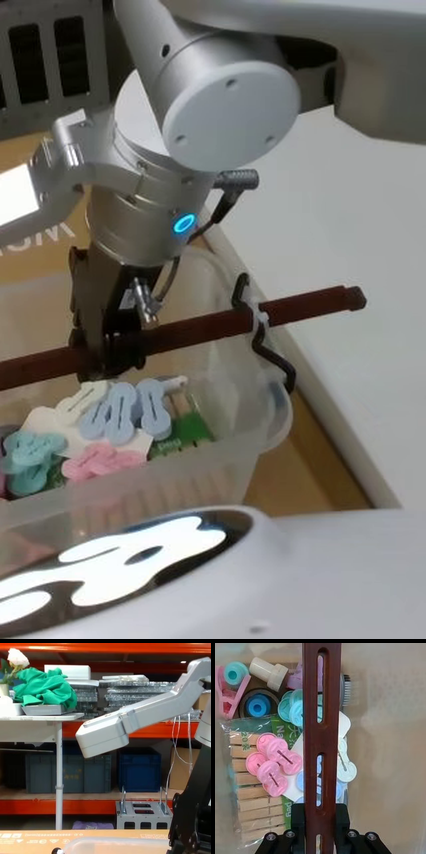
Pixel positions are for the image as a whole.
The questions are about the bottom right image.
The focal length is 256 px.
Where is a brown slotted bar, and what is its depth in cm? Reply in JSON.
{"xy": [321, 727], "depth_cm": 14.9}
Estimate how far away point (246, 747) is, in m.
0.27
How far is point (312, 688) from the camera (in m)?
0.14
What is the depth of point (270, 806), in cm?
29.7
